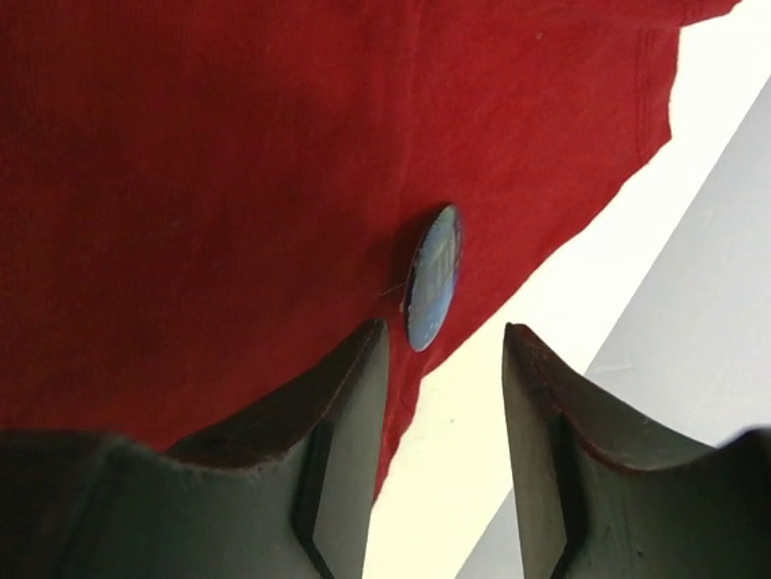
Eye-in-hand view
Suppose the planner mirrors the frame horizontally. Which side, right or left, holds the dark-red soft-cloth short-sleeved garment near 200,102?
Right.

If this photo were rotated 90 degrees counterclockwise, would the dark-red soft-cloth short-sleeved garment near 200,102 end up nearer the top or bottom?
Bottom.

